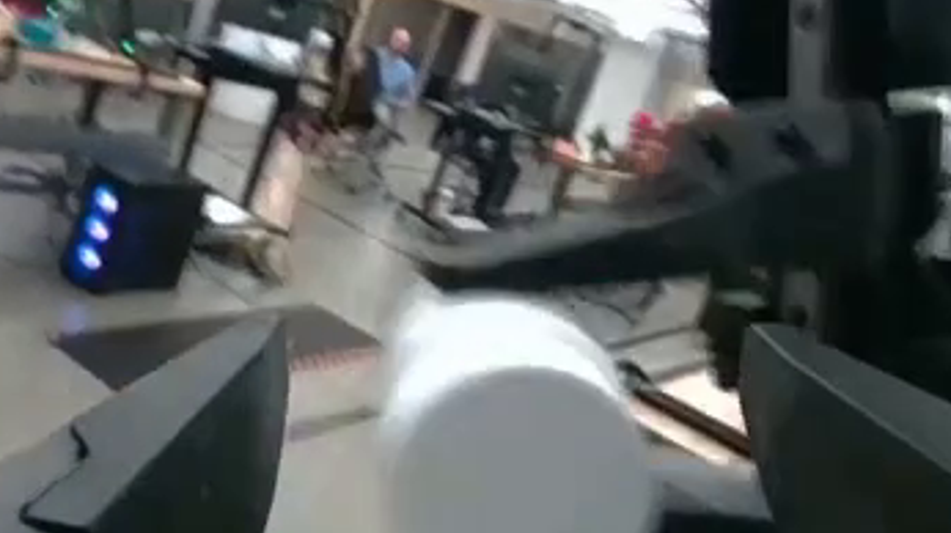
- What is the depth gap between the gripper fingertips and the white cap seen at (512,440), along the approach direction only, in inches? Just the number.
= 0.4
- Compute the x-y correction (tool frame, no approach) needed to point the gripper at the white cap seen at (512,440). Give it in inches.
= 0.0 left; 0.7 down
